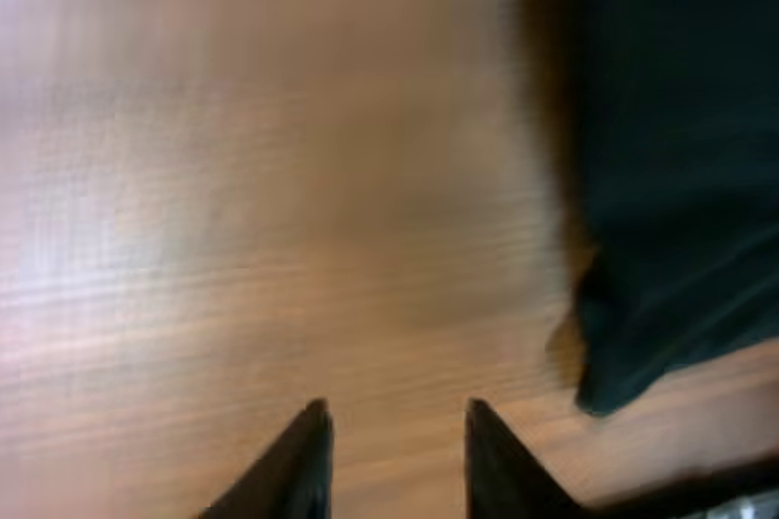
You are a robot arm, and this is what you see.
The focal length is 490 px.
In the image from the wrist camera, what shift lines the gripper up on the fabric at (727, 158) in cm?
Right 10.3 cm, then up 3.2 cm

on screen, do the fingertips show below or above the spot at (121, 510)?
Above

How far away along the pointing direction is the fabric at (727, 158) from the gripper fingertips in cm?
7.8 cm

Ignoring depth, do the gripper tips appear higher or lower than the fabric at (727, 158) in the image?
Lower

